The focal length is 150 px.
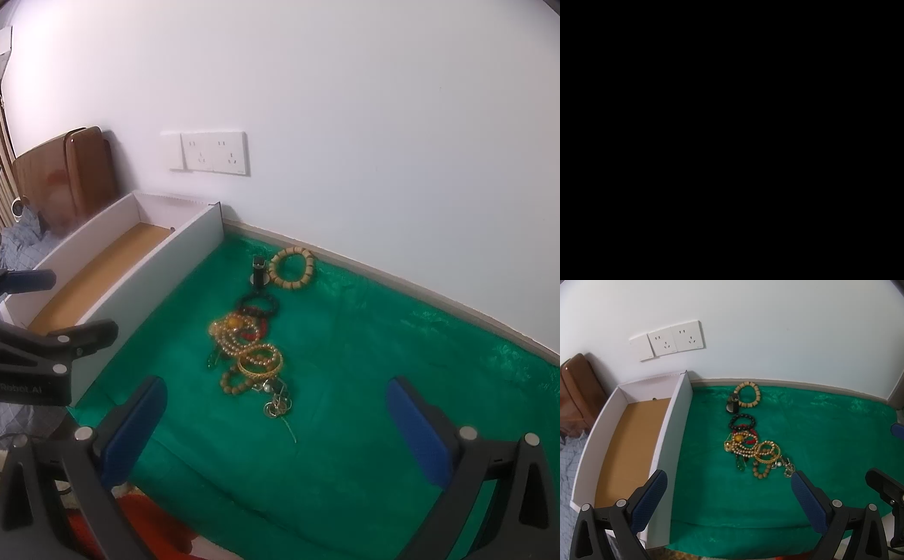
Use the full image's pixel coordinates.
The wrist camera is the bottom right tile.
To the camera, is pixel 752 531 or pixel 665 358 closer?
pixel 752 531

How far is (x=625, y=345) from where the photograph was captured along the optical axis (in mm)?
368

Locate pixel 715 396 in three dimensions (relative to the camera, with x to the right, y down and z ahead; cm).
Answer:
(-5.4, -8.1, 50.4)

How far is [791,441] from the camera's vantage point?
1.280 ft

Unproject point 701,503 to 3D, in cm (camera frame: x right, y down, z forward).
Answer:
(-7.0, 19.0, 29.9)

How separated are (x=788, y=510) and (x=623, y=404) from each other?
0.678 meters

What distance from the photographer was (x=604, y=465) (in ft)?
1.141

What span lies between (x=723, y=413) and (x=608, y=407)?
0.429 metres

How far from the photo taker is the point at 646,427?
44.0cm

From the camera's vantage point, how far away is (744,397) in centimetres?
49.3

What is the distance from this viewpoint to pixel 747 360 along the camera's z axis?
1.444ft

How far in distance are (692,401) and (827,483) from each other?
0.493 metres

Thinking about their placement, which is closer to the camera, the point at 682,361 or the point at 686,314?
the point at 686,314

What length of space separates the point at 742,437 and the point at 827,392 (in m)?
0.375

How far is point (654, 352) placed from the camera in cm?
40.4

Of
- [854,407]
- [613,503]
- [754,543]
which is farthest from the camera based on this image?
[854,407]

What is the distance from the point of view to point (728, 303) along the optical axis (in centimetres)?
30.1
